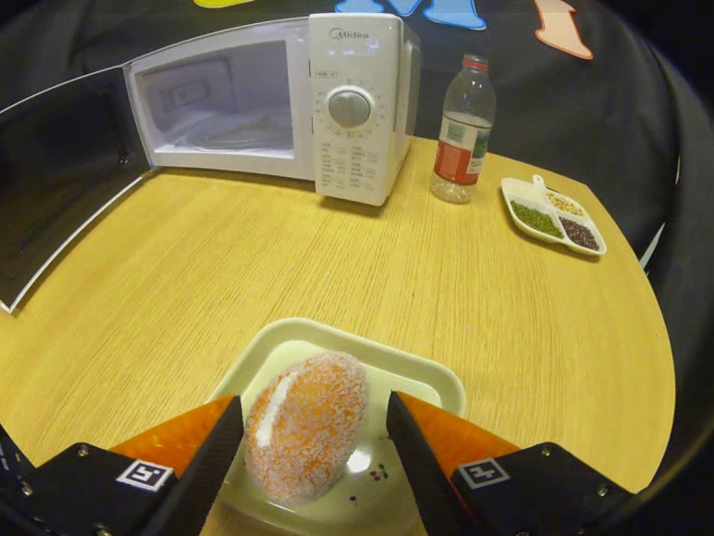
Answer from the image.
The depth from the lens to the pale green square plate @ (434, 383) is 183 mm.
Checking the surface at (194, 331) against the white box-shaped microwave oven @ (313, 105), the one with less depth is the surface at (194, 331).
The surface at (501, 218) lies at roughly 341 mm from the camera.
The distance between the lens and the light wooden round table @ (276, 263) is 262 mm.
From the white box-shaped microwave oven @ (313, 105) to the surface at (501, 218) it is 264 mm.
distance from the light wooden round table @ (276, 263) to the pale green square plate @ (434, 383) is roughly 177 mm
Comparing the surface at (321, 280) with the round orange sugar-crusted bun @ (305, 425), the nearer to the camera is the round orange sugar-crusted bun @ (305, 425).
